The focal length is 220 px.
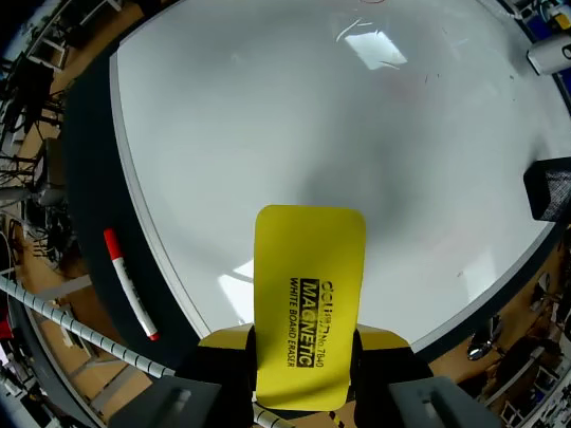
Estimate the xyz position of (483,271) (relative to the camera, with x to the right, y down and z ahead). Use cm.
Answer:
(23.0, 6.2, 17.6)

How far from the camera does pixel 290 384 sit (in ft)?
0.263

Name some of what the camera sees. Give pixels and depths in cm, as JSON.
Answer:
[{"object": "eraser", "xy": [309, 299], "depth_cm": 8.4}]

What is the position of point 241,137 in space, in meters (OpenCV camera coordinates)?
(-0.041, -0.070, 0.193)

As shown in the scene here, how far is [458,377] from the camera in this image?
910 mm

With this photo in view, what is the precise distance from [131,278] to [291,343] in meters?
0.228

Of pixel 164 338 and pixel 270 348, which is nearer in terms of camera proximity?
pixel 270 348

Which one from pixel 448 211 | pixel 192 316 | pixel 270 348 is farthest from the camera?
pixel 192 316

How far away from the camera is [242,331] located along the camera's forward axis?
8.5 cm

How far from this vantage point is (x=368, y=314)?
18.8 cm

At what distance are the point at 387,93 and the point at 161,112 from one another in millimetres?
237

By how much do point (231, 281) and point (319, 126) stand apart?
16.3 centimetres

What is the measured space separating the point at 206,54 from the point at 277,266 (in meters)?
0.248

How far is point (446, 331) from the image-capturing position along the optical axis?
18.2 cm

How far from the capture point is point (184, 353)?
0.686ft

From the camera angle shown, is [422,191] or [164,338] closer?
[422,191]

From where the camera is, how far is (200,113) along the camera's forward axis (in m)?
0.196

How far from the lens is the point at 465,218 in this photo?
17.8 centimetres
